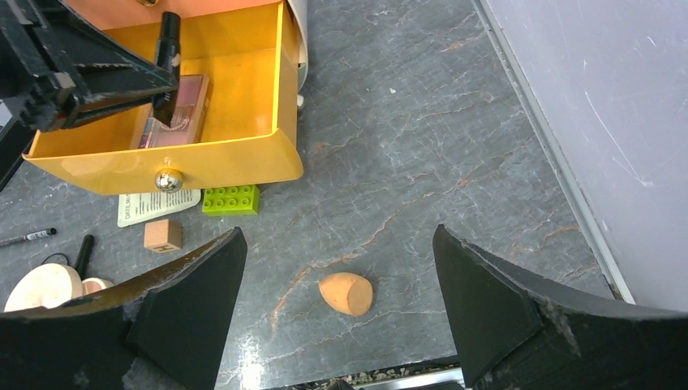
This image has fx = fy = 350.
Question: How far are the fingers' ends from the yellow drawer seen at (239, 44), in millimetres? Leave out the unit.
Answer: 314

